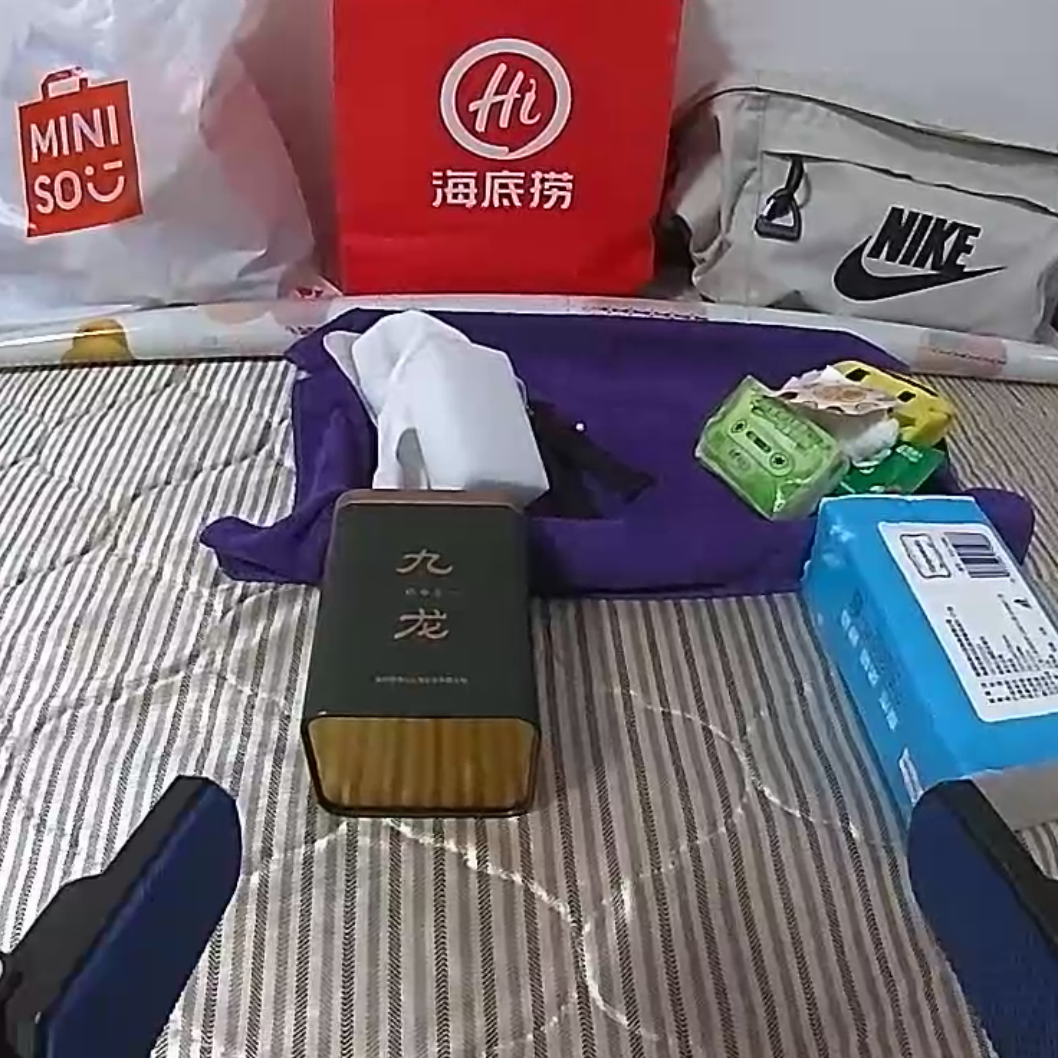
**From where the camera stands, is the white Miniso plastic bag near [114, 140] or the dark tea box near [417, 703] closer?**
dark tea box

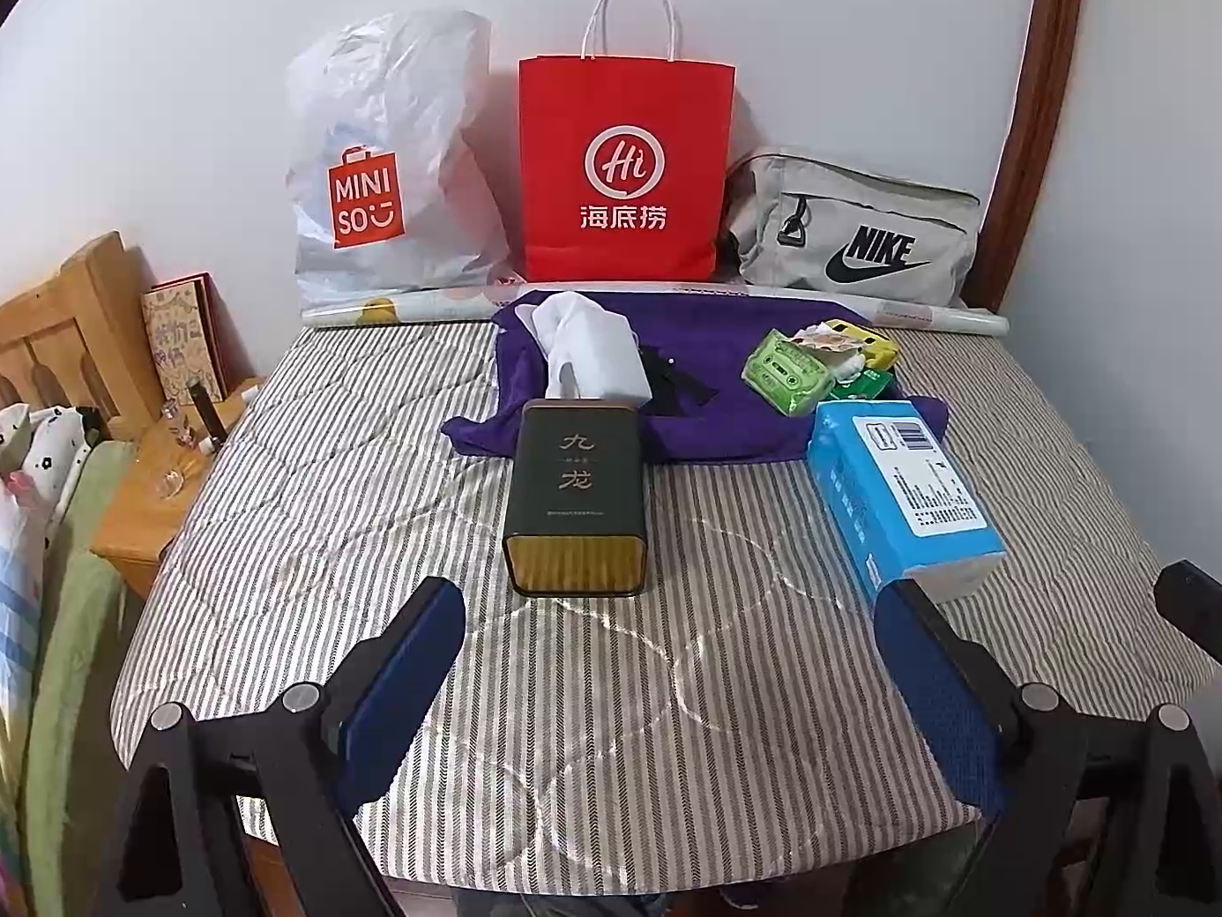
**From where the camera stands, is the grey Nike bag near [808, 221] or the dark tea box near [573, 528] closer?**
dark tea box

